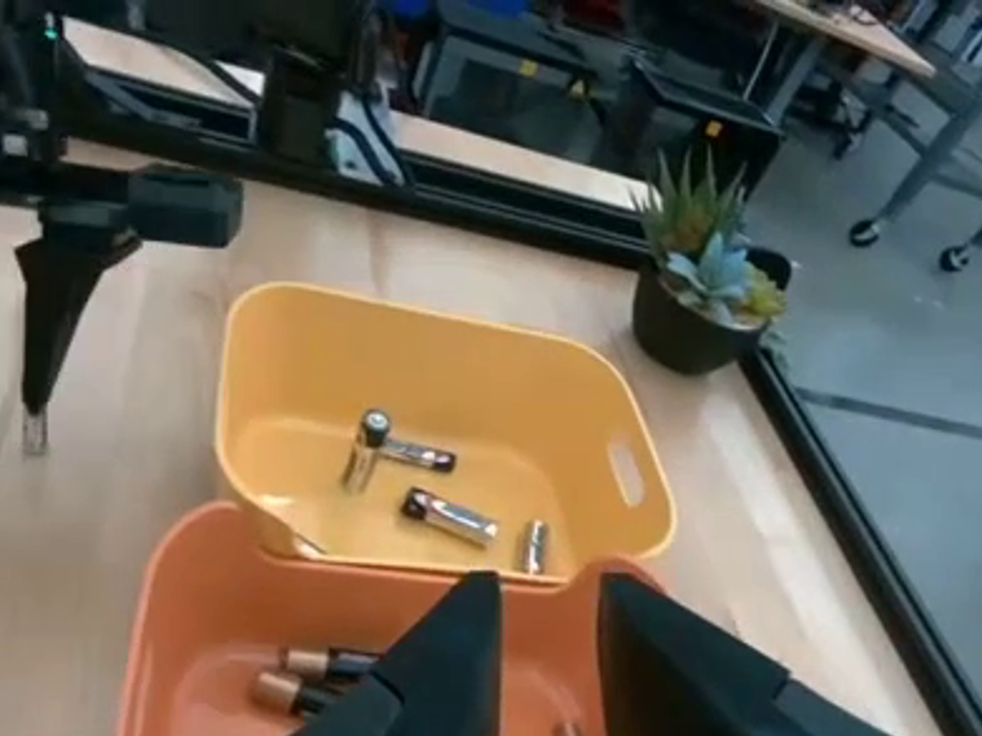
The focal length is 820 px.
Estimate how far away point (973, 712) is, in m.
0.439
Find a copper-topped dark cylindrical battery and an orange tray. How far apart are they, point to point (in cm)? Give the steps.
Copper-topped dark cylindrical battery: pixel (332, 664), depth ~ 32.3 cm
Orange tray: pixel (496, 390), depth ~ 43.8 cm
Gap in the image plane ~ 13.6 cm
Depth gap = 43.8 - 32.3 = 11.5 cm
Straight-line distance = sqrt(gap in the image plane**2 + depth gap**2) = sqrt(13.6**2 + 11.5**2) = 17.8 cm
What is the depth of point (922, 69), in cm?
275.3
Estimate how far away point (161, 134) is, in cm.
54.6
